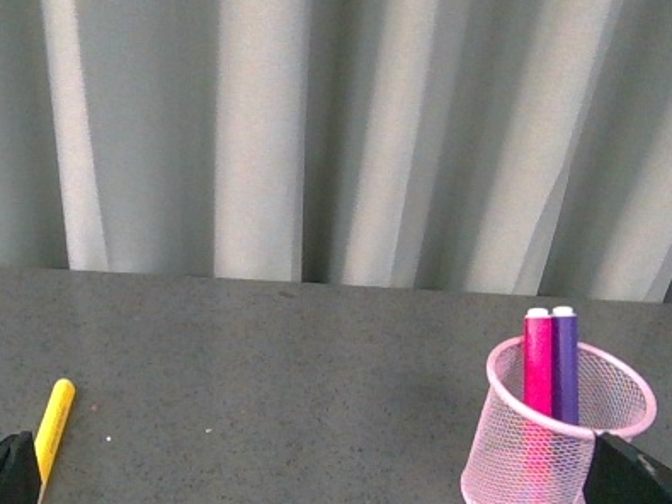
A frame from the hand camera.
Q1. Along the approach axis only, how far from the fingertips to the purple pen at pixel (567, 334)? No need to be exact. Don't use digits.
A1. Twenty-four centimetres.

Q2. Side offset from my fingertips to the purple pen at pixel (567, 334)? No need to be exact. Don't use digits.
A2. Right: seventeen centimetres.

